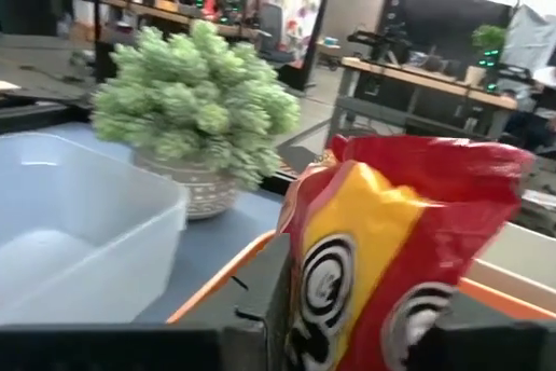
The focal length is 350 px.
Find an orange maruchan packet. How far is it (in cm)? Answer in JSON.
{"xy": [394, 211], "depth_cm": 6.2}
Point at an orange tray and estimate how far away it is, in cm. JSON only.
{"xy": [516, 306], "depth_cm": 15.0}
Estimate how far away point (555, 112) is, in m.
2.772
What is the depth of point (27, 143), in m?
0.225
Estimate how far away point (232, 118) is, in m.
0.247
